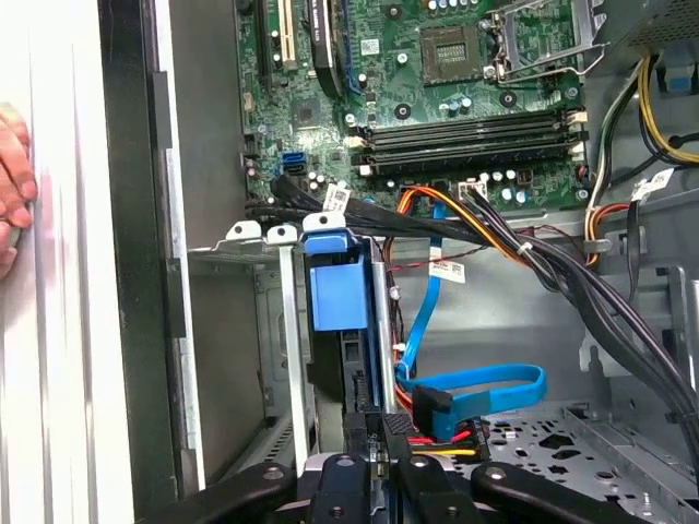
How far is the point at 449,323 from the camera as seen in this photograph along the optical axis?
0.331 m

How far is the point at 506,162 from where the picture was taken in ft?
1.000

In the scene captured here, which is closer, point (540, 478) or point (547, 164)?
point (540, 478)

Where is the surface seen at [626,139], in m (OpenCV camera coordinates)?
(0.201, -0.093, 0.308)

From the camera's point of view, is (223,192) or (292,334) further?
(223,192)

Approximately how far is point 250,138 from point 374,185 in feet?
0.327

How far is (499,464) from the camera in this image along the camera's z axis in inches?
4.18

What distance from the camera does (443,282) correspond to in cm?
33.2

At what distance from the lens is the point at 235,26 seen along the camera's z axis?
0.334m

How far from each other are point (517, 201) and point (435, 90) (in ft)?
0.331

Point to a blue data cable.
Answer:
(497, 403)

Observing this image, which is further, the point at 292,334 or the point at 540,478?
the point at 292,334

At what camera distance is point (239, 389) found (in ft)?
0.906

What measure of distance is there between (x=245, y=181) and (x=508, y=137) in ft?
0.629

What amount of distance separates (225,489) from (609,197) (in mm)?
317

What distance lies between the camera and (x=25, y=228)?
372mm

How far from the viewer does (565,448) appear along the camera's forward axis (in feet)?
0.859

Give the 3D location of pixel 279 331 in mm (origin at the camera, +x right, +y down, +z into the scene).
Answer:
(-54, 49, 339)
